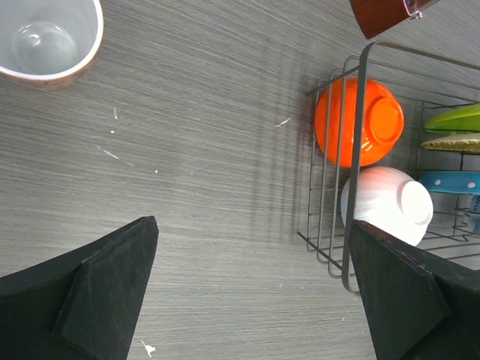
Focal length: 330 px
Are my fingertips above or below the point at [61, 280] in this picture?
above
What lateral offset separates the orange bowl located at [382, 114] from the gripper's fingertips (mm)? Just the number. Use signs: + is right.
+141
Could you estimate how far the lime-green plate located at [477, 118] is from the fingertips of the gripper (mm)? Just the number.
401
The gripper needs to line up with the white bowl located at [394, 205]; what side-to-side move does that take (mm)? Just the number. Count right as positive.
+157
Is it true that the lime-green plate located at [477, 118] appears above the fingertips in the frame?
yes
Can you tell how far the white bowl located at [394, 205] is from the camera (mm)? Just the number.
370
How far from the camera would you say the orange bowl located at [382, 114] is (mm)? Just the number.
360
